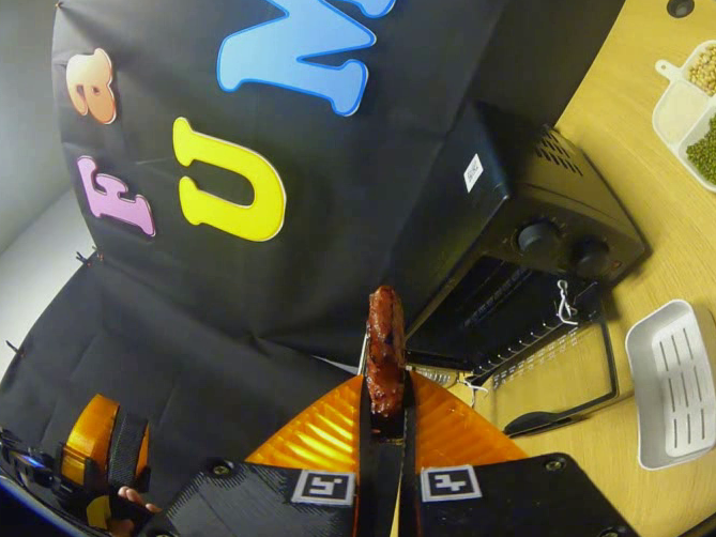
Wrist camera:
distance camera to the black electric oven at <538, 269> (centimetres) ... 28.6
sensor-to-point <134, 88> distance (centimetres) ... 53.7
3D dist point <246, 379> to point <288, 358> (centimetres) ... 18.4
